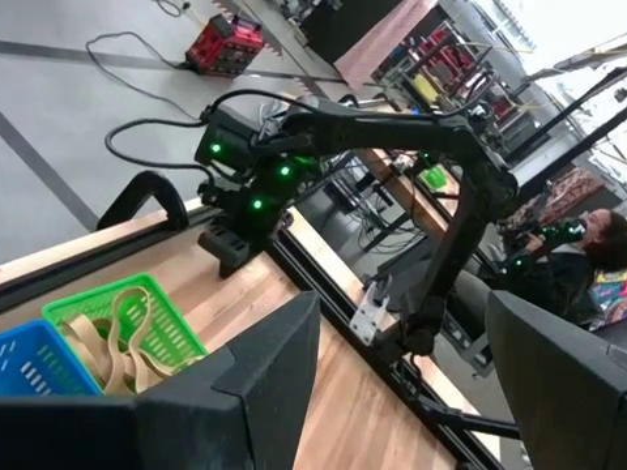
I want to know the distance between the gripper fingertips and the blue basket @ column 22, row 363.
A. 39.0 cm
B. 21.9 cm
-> A
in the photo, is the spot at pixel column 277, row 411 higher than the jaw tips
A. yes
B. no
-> B
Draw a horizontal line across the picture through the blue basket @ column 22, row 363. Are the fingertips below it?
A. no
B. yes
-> A
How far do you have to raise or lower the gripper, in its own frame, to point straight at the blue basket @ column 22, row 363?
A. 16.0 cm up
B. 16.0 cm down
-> B
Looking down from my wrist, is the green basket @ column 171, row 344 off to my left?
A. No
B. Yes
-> B
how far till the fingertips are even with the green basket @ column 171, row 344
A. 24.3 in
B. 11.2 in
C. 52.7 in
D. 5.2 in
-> B
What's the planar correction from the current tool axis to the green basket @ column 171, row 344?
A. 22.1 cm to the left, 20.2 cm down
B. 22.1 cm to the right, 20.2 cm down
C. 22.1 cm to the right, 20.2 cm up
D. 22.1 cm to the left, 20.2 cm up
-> A
